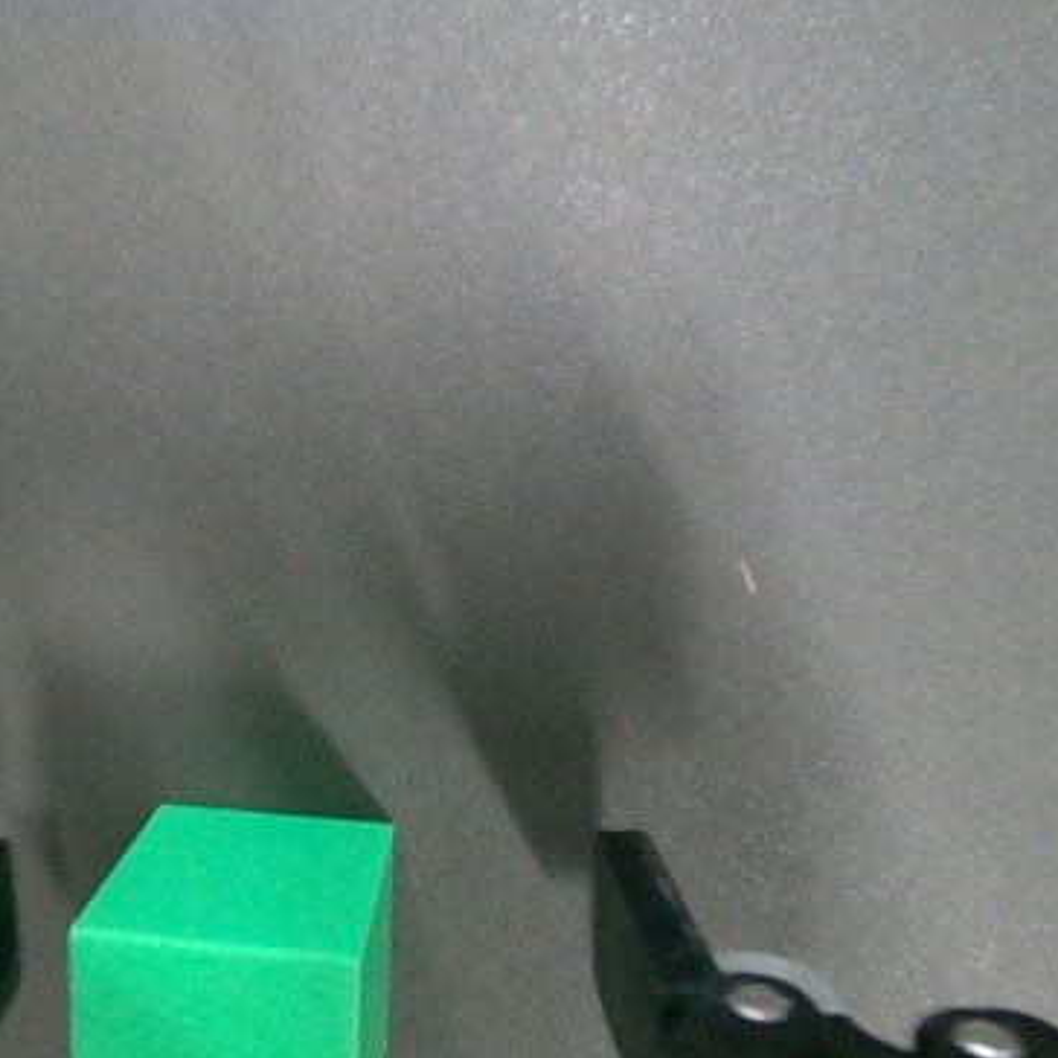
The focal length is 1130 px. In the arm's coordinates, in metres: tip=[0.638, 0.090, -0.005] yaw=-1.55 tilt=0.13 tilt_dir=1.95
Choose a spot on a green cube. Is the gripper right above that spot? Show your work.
Green cube: at (231, 992)
Where the gripper would land: (307, 920)
Error right in the image ~ -0.003 m
Error up in the image ~ 0.010 m (measured parallel to the ground, though from here the point appears below the landing spot)
Image right, in the arm's axes = (cos(yaw), sin(yaw)) = (cos(-1.55), sin(-1.55)) = (0.021, -1.000)
Image up, in the arm's axes = (-sin(yaw), cos(yaw)) = (1.000, 0.021)
Move = error right * image right + error up * image up = -0.003 * (0.021, -1.000) + 0.010 * (1.000, 0.021) = (0.010, 0.003) m
Goal = tip + move = (0.638, 0.090) + (0.010, 0.003) = (0.648, 0.093) m
Distance to move = sqrt(0.010**2 + 0.003**2) = 0.010 m
Lined up (within 0.02 m)? 0.010 < 0.02, so yes
